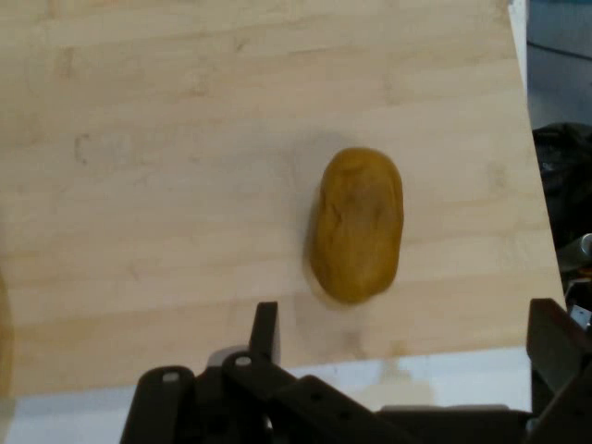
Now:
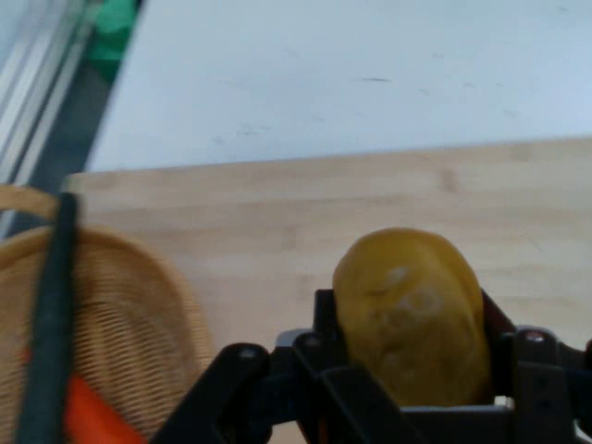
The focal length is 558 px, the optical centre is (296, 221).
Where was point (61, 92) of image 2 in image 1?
out of view
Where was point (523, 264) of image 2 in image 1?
[316, 23]
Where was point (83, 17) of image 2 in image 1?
out of view
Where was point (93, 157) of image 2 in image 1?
out of view
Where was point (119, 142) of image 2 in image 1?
out of view
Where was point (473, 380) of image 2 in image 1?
moved
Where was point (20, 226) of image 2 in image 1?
out of view
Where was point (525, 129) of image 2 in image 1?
out of view
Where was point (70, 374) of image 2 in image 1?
out of view
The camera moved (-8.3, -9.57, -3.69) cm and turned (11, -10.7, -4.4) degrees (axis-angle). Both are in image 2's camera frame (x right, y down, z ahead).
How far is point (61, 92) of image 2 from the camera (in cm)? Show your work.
Match in image 1: out of view, so can't triangulate
Estimated depth ≈ 69.3 cm
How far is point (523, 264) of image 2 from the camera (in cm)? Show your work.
Match in image 1: (316, 23)
Lens distortion: small
With the camera's turn undone = (316, 23) rotated by (-11, 10.7, 4.4) degrees = (430, 140)
Parallax in y = 140 − 264 = -124 px
Pixels from centre = 140 − 221 = -81 px
Depth = (focal length × move down − pixels from centre × move ahead) ÷ parallax = (558 × (-9.57) − (-81) × (-3.69)) ÷ (-124) = (-5340.06 − 298.89) ÷ (-124) = -5638.95 ÷ (-124) = 45.5 cm
